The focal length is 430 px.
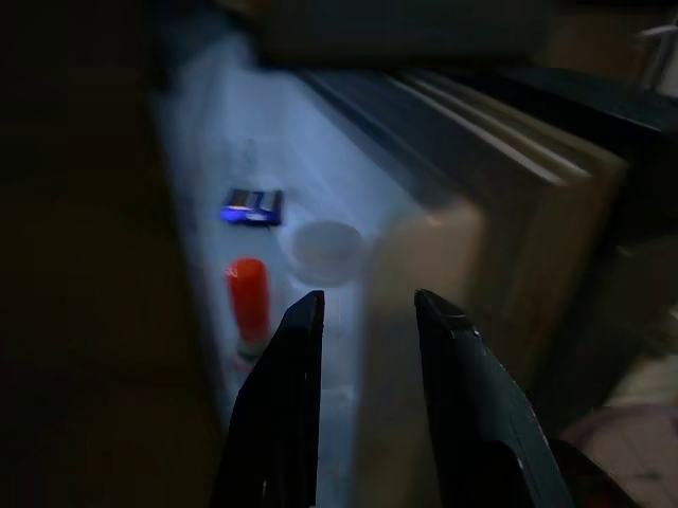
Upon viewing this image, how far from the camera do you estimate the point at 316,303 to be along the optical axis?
0.096 meters

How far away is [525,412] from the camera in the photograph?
6.9 cm

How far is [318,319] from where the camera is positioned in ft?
0.299

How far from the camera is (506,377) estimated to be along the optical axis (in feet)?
0.248

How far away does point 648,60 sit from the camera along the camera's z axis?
0.917m

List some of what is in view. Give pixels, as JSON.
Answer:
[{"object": "small blue pack", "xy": [252, 206]}, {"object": "red-capped bottle", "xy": [249, 302]}, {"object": "round whitish lid", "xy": [325, 249]}]
